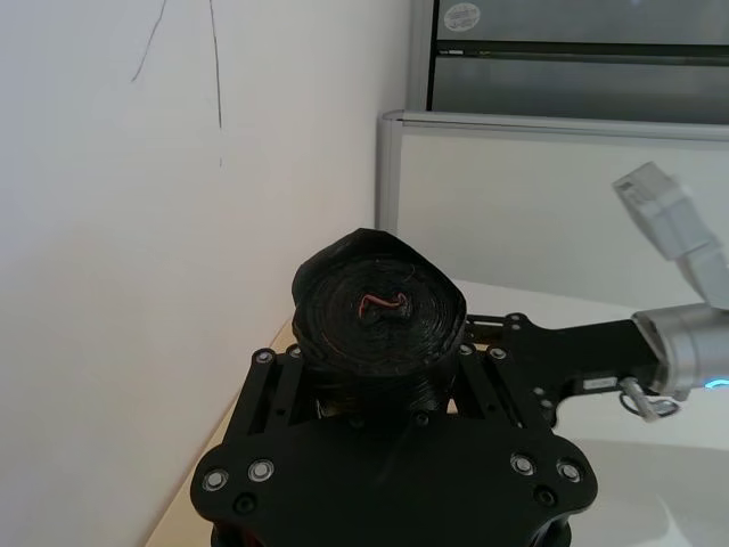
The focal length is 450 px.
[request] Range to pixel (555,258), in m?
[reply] 0.747
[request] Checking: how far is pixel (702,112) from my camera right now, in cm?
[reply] 96.0
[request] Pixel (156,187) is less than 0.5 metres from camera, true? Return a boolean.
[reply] True
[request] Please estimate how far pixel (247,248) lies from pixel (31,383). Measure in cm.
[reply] 19.8
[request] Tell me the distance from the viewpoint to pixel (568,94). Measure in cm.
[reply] 99.2
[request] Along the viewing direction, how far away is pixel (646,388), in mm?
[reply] 297
